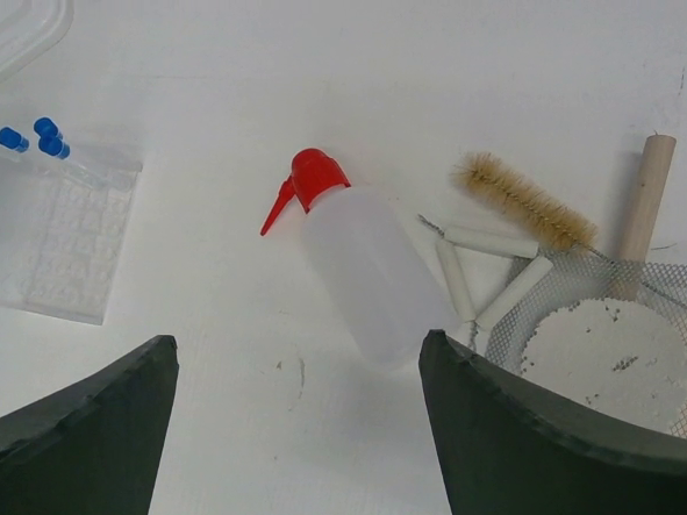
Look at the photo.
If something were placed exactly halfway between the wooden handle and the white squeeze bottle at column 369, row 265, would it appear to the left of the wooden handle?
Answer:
yes
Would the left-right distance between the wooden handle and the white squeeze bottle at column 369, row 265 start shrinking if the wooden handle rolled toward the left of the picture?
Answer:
yes
